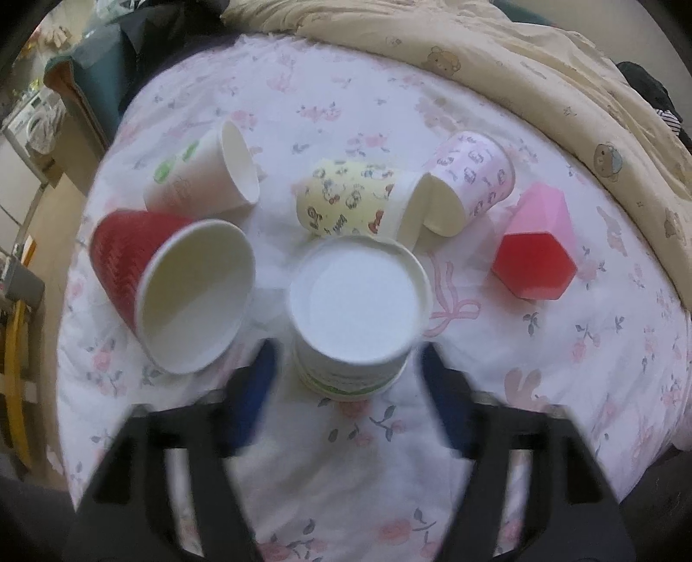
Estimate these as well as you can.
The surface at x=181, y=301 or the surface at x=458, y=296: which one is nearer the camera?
the surface at x=181, y=301

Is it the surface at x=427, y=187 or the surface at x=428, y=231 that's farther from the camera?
the surface at x=428, y=231

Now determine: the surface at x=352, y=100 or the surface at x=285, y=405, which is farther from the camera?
the surface at x=352, y=100

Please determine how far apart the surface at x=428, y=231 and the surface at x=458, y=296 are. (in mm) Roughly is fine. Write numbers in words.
fifty-five millimetres

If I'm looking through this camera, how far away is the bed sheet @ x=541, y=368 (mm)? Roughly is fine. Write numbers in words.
one hundred fifty-one millimetres

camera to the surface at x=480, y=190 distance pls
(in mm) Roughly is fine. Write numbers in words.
one hundred fifty-four millimetres

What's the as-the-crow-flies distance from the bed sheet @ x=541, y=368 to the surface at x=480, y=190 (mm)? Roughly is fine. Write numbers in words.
one hundred thirty-six millimetres

